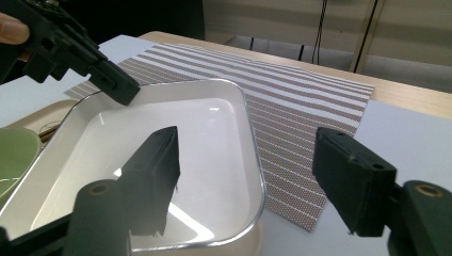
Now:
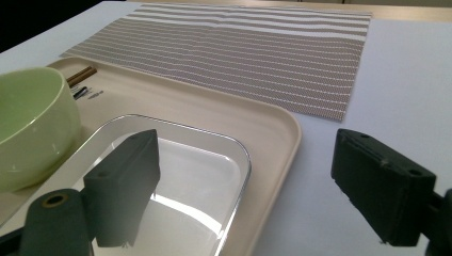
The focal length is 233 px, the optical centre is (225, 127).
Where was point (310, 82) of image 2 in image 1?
[290, 172]
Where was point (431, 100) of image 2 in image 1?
hidden
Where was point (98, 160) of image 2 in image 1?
hidden
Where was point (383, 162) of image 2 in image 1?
on the gripper
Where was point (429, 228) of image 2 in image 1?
on the gripper
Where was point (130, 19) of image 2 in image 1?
[139, 61]
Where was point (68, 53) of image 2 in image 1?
[73, 91]
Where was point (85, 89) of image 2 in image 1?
hidden
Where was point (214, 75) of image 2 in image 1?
hidden
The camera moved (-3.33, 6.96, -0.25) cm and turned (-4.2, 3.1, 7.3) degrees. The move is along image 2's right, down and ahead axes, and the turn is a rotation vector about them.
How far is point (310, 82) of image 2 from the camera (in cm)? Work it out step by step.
Match in image 1: (290, 172)
Lens distortion: small
Corrected for the turn = (290, 172) rotated by (4.2, -3.1, -7.3) degrees = (280, 146)
Disparity in y = 146 - 82 = 64 px
Pixels from centre = 146 - 127 = 19 px
Depth = (focal length * move down - pixels from centre * move ahead) / disparity = (233 * 6.96 - 19 * (-0.25)) / 64 = (1621.68 - (-4.75)) / 64 = 1626.43 / 64 = 25.4 cm
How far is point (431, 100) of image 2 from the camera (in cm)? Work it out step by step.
Match in image 1: hidden, so can't triangulate
Estimated depth: about 21.0 cm
